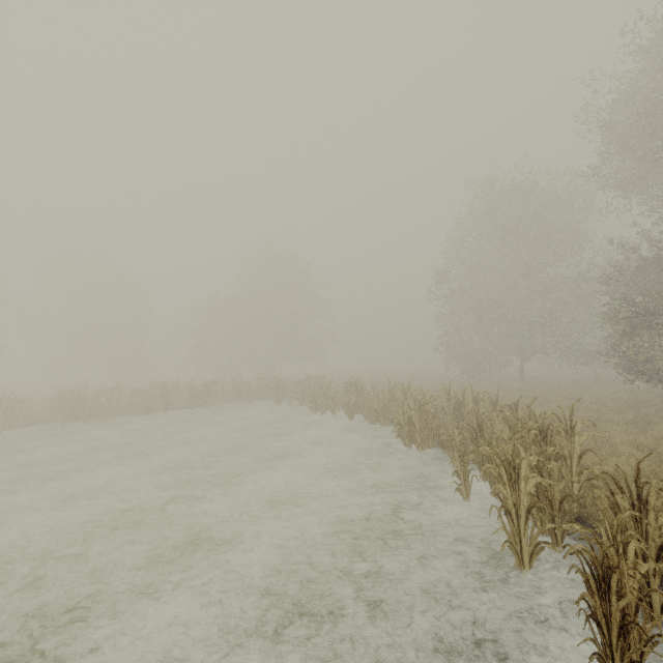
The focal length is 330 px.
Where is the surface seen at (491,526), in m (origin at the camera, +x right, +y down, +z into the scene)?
(3.05, 3.72, 6.32)

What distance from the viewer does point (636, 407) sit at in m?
15.2

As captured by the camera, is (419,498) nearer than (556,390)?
Yes

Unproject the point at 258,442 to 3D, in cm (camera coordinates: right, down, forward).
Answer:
(-311, 474, 1411)

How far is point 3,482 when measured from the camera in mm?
10094

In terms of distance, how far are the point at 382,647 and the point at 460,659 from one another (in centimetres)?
88

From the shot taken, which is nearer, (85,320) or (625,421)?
(625,421)

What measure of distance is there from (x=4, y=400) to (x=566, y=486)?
22137mm

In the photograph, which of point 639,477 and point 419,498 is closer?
point 639,477

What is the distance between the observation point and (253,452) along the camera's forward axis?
1282 centimetres

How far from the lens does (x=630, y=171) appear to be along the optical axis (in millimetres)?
15047

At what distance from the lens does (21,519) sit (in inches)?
308

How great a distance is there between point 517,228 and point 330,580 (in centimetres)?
2508

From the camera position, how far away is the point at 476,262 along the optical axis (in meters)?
28.4

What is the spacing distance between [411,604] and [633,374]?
684 inches

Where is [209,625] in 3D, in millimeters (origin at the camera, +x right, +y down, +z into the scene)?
(-1658, 4001, 4516)

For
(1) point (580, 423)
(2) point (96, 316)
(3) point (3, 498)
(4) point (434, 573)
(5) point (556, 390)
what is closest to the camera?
(4) point (434, 573)

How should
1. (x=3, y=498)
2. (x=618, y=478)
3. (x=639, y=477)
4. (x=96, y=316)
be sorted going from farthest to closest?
(x=96, y=316) > (x=3, y=498) > (x=618, y=478) > (x=639, y=477)

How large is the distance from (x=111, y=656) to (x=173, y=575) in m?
1.54

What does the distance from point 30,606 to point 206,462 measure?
22.3 feet

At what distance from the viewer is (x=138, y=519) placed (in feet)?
25.4
